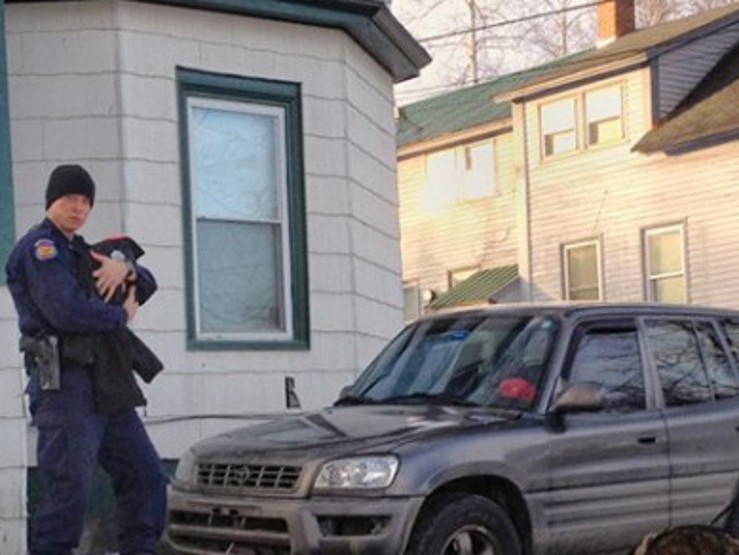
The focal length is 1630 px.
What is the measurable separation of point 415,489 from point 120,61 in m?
5.30

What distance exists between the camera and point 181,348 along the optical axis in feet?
39.0

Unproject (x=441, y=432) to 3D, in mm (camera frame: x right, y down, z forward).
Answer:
(352, 755, 7914)

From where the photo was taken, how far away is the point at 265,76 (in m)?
12.6

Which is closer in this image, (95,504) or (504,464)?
(504,464)

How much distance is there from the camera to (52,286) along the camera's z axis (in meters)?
8.10

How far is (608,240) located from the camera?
31383 millimetres

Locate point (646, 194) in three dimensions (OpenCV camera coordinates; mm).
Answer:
(5218, -1554, 30614)

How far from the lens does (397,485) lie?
7571 millimetres

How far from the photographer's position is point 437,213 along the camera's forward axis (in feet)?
121

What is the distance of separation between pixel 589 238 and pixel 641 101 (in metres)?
2.90

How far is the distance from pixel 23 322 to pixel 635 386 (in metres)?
3.32

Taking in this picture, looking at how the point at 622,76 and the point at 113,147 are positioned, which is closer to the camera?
the point at 113,147

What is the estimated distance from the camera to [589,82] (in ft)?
104

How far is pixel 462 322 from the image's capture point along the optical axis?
9246 millimetres

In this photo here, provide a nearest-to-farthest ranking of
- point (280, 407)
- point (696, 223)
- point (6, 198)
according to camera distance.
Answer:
point (6, 198) < point (280, 407) < point (696, 223)

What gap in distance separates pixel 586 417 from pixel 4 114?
175 inches

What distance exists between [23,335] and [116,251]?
67 centimetres

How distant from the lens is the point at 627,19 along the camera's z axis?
35.1 m

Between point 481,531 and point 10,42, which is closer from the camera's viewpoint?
point 481,531

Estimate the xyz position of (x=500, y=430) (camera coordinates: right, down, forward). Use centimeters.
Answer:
(65, 76, 808)

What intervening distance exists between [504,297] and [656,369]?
81.2 ft

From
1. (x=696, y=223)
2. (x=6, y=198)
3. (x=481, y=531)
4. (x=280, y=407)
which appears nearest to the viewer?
(x=481, y=531)
